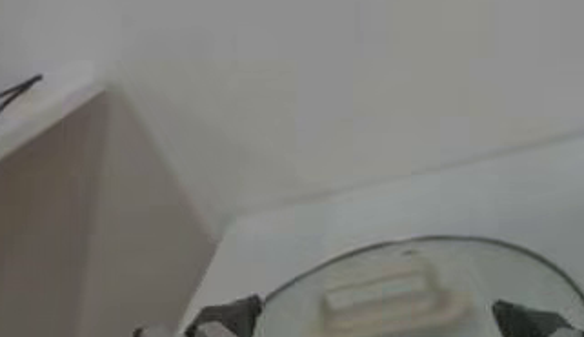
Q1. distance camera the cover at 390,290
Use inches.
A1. approx. 15.7 inches

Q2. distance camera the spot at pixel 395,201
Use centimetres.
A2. approx. 62.6 centimetres

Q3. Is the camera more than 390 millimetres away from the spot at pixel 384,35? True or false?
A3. true

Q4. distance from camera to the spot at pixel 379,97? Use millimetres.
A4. approx. 643 millimetres

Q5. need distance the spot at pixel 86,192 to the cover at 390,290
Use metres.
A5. approx. 0.470 metres

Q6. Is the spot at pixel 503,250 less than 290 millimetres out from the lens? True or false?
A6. false

